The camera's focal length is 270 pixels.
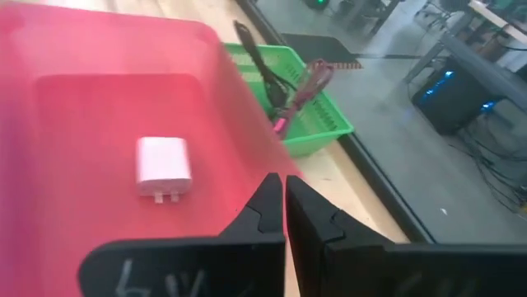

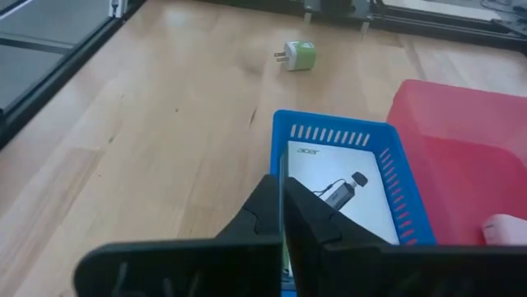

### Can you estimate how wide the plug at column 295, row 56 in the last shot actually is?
4.0 cm

